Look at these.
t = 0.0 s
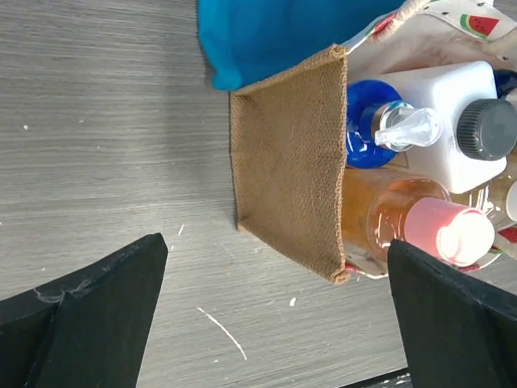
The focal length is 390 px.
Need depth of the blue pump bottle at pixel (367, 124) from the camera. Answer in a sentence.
It's roughly 22.4 cm from the lens.
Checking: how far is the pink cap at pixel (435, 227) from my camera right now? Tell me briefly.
19.2 cm or so.
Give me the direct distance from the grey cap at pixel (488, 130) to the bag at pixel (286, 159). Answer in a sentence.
I get 12.2 cm.
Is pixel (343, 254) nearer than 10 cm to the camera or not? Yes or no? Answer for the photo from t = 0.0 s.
no
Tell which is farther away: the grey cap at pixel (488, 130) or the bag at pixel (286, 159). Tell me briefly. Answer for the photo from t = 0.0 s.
Looks like the bag.
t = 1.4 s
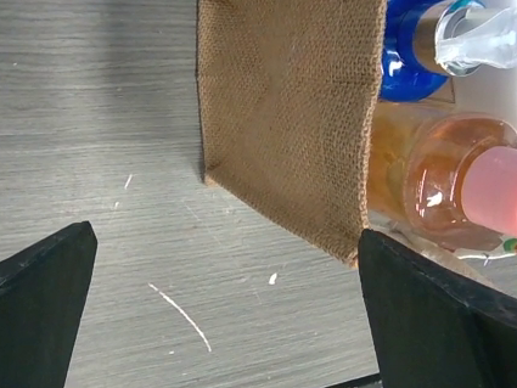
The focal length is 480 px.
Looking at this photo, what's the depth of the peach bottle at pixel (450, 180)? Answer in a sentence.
The camera is 18.3 cm from the peach bottle at pixel (450, 180).
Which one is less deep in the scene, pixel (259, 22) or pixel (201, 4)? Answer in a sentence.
The nearer one is pixel (259, 22).
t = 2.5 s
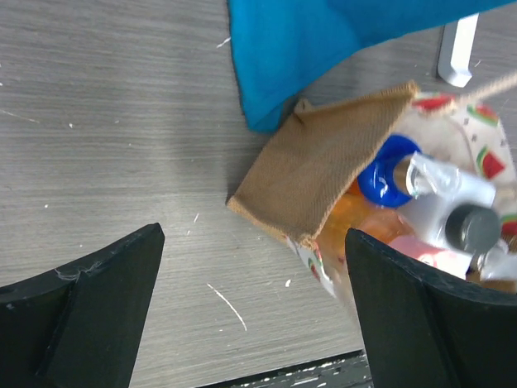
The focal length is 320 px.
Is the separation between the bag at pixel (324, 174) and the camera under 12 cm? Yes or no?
no
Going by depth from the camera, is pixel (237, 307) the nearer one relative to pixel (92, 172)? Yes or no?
no
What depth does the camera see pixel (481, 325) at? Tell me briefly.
Roughly 6.0 cm.
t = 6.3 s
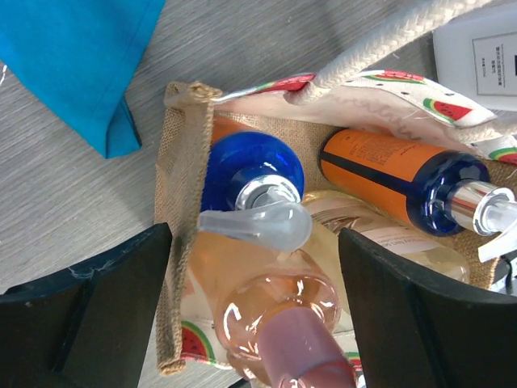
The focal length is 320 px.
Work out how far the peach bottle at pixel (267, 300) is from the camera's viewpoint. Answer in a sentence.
I'd say 13.6 cm.
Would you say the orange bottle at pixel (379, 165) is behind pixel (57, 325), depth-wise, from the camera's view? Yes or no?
yes
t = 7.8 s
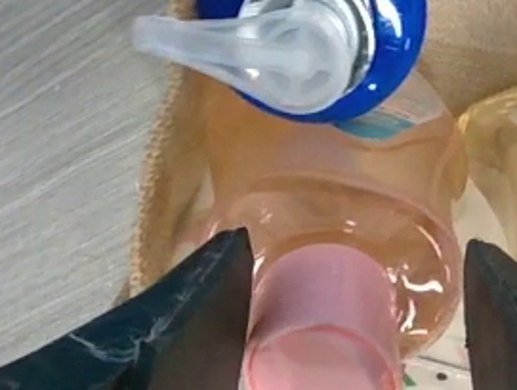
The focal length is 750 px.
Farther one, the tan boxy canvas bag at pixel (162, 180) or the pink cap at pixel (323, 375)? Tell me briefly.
The tan boxy canvas bag, by depth.
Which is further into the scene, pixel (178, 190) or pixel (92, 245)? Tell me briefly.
Pixel (92, 245), I'd say.
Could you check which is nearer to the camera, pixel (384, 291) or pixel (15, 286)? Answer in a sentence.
Pixel (384, 291) sits closer.
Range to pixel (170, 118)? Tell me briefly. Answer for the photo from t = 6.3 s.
Roughly 25.3 cm from the viewpoint.
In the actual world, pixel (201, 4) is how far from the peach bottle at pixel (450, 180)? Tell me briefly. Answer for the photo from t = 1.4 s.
About 18.1 cm apart.
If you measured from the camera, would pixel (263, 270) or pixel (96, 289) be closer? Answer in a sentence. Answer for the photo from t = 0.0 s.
Pixel (96, 289) sits closer.
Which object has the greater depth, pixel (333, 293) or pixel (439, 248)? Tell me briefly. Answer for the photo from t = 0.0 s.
Probably pixel (333, 293).
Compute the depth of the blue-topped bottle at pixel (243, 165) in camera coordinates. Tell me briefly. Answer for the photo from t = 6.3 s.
About 14.3 cm.
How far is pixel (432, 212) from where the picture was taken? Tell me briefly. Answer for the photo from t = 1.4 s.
Roughly 18.8 cm from the viewpoint.
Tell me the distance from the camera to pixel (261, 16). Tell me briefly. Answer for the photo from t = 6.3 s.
About 25.5 cm from the camera.
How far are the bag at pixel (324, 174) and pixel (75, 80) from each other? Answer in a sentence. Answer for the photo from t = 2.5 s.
It comes to 21.9 cm.
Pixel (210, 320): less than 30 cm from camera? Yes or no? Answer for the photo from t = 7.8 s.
yes
